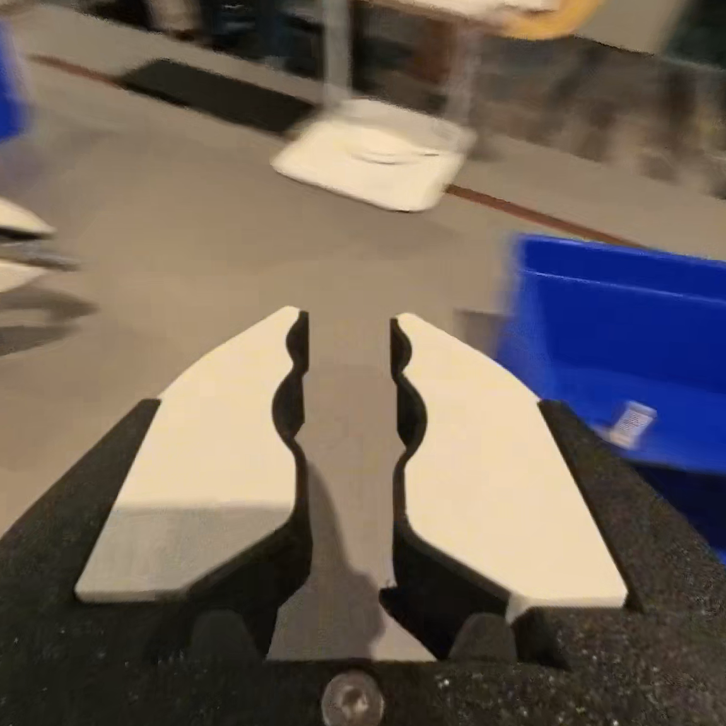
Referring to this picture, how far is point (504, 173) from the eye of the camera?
0.586m

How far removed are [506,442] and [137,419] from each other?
6.4cm

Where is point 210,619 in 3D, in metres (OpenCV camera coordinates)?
(-0.018, 0.030, 0.059)

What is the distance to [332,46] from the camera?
1.792 ft

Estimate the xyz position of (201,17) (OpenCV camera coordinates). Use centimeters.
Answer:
(-72.1, -154.6, 222.9)

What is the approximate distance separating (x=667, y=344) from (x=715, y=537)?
13.4 cm

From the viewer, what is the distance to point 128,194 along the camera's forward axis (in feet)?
1.576

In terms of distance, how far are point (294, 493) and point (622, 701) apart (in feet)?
0.149

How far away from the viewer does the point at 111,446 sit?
83 millimetres

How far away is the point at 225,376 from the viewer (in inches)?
3.91

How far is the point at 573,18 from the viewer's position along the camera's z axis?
0.423 metres

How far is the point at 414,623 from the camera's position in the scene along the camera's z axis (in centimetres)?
26.4

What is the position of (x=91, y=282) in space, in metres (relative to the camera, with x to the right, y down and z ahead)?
(-0.215, -0.064, 0.397)

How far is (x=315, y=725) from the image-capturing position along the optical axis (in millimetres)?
47

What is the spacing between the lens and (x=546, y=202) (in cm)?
55.2
